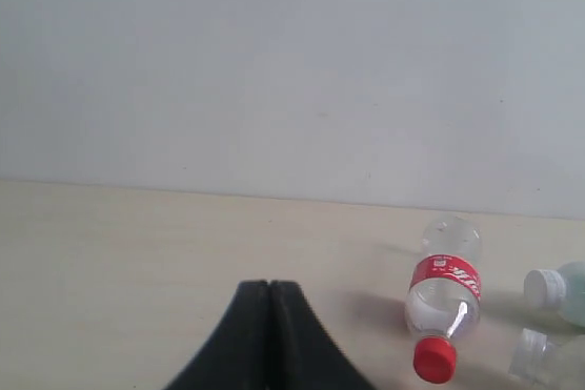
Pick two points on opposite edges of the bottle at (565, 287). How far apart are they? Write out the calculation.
Real size ≈ 5.3 cm
Endpoints: (565, 264), (565, 320)
Size in pixels = 320 - 264 = 56 px
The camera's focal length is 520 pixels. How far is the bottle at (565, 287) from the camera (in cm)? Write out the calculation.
Depth = focal length * real size / size in pixels = 520 * 5.3 / 56 = 49.2 cm
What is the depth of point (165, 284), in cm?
50.6
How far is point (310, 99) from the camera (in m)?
0.662
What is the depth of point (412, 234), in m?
0.662
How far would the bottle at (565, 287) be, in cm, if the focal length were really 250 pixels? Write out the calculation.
Depth = focal length * real size / size in pixels = 250 * 5.3 / 56 = 23.7 cm
